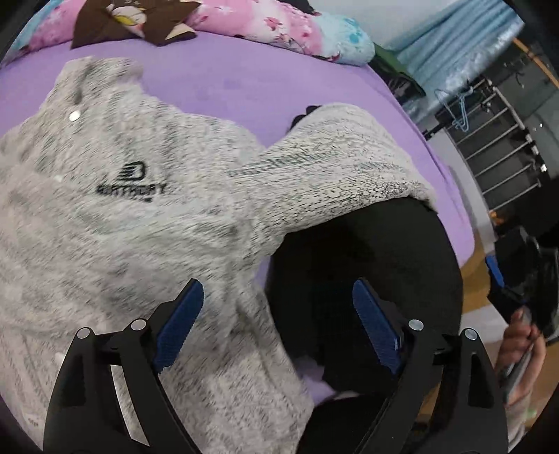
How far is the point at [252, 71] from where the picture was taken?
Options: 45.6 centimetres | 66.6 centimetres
45.6 centimetres
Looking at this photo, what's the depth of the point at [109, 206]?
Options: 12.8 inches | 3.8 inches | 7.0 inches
7.0 inches
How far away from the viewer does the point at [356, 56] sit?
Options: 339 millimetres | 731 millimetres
731 millimetres
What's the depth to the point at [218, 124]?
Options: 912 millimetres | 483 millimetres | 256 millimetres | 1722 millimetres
256 millimetres
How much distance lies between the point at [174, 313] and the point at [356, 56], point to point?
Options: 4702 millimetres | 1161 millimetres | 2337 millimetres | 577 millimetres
1161 millimetres
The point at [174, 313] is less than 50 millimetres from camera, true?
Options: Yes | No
No
